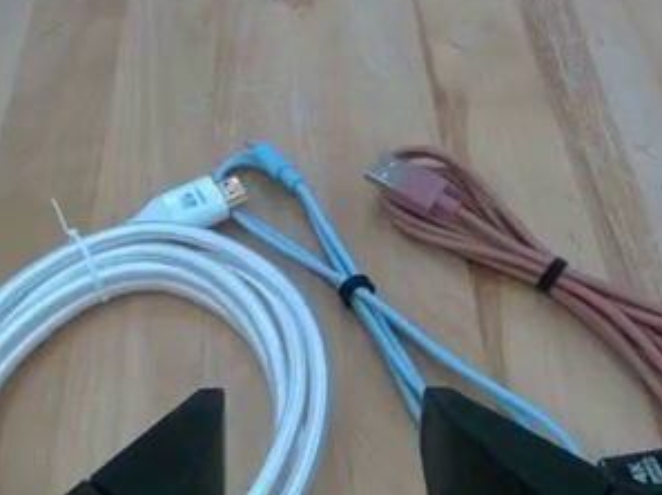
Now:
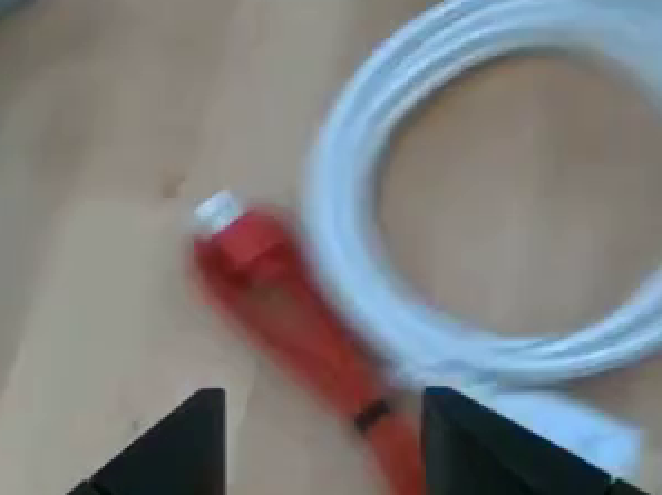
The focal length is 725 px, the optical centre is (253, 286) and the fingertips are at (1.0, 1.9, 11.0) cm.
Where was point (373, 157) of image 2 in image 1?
out of view
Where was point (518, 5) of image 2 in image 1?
[115, 255]
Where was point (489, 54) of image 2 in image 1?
[93, 300]
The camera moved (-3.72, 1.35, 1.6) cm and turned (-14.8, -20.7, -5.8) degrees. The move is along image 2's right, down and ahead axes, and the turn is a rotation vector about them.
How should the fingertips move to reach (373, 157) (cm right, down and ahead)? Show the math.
Same point in image 1: out of view, so can't triangulate
Depth ≈ 23.4 cm
Right of the camera = (x - centre x) × depth / focal length = (373 - 253) × 23.4 / 725 = 3.9 cm
Down from the camera = (y - centre y) × depth / focal length = (157 - 286) × 23.4 / 725 = -4.2 cm
Offset = (right, down, depth) - fingertips = (3.9, -4.2, 23.4) - (1.0, 1.9, 11.0) = (2.9, -6.1, 12.4) cm
Would the fingertips close on that exact spot? no
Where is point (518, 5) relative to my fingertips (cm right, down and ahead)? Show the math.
Same point in image 1: (115, 255)
Lens distortion: small
Without the rotation = (115, 255) rotated by (14.8, 20.7, 5.8) degrees = (395, 58)
Shift in x = 395 - 518 = -123 px
Pixels from centre = 395 - 253 = 142 px
Depth = (focal length × move right - pixels from centre × move ahead) / shift = (725 × (-3.72) - 142 × 1.6) / (-123) = (-2697 - 227.2) / (-123) = -2924.2 / (-123) = 23.8 cm
Right of the camera = (x - centre x) × depth / focal length = (518 - 253) × 23.8 / 725 = 8.7 cm
Down from the camera = (y - centre y) × depth / focal length = (5 - 286) × 23.8 / 725 = -9.2 cm
Offset = (right, down, depth) - fingertips = (8.7, -9.2, 23.8) - (1.0, 1.9, 11.0) = (7.7, -11.1, 12.8) cm
Would the fingertips close on that exact spot? no
